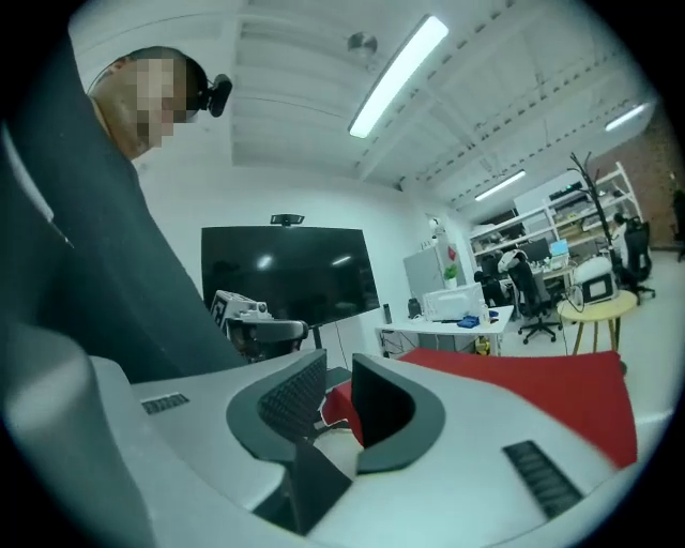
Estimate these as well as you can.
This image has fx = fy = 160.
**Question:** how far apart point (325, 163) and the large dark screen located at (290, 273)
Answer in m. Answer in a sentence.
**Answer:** The large dark screen located at (290, 273) lies at a distance from point (325, 163) of about 1.81 meters.

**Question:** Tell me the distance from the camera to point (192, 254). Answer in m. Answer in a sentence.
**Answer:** From the viewpoint of this photo, point (192, 254) is 1.11 meters away.

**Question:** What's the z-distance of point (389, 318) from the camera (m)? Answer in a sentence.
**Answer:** In this image, the depth of point (389, 318) is roughly 1.74 meters.

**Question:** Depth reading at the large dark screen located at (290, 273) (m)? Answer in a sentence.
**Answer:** From where the picture was taken, the large dark screen located at (290, 273) is about 1.05 meters away.

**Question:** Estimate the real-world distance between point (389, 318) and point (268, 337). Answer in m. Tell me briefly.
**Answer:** distance from point (389, 318) to point (268, 337) is roughly 1.71 meters

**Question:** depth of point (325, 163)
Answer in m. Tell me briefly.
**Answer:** In camera coordinates, point (325, 163) has a depth of 2.01 meters.

